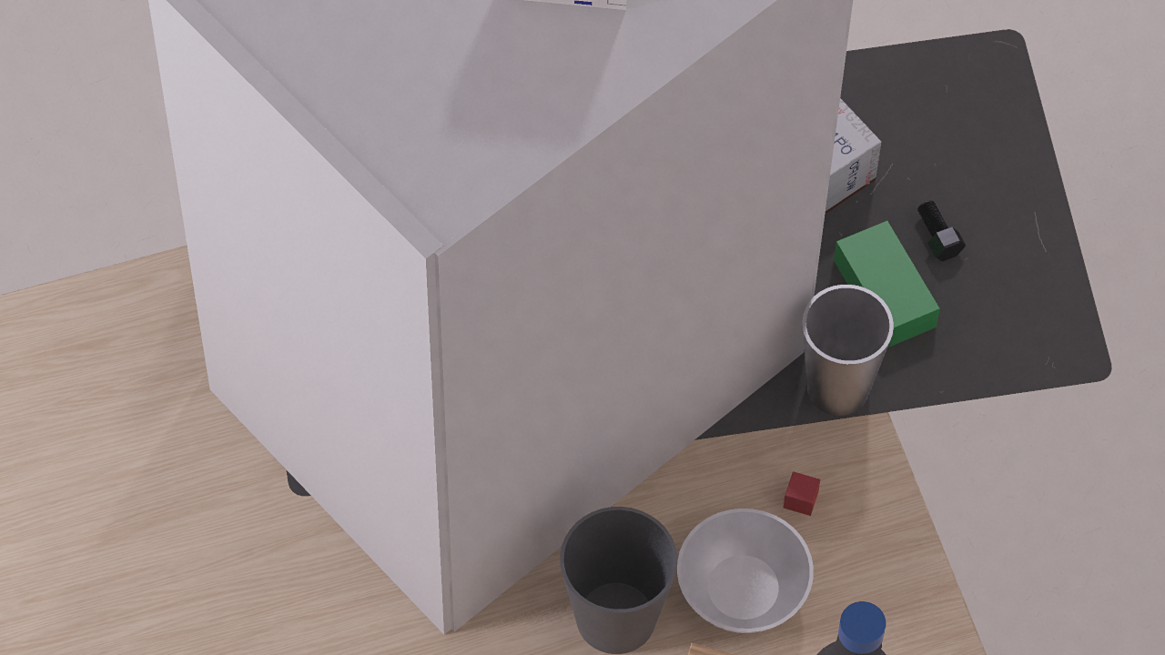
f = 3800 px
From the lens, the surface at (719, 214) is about 278 cm away.
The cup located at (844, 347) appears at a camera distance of 310 cm.
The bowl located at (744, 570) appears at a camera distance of 303 cm.
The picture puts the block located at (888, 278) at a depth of 312 cm.
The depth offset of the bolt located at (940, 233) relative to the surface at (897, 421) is -94 cm.
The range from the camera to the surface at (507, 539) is 294 cm.
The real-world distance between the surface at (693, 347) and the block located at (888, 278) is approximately 26 cm.
